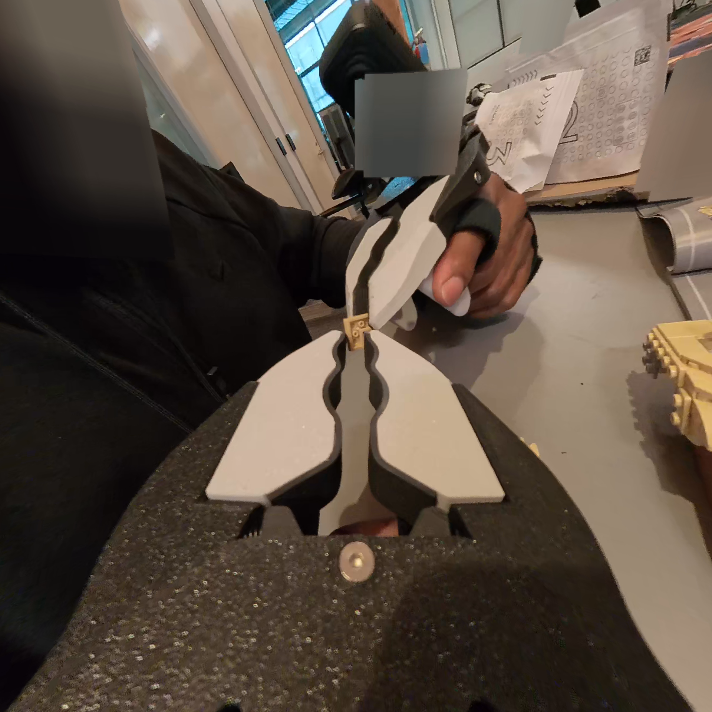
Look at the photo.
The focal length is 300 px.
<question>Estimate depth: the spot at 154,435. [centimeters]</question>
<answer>19.7 centimeters</answer>
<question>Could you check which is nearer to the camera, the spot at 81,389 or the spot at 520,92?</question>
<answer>the spot at 81,389</answer>
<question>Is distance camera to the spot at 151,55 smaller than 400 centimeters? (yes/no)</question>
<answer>yes</answer>
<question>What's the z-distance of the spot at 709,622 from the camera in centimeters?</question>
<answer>10.0 centimeters</answer>
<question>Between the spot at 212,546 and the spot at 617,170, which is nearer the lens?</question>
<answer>the spot at 212,546</answer>
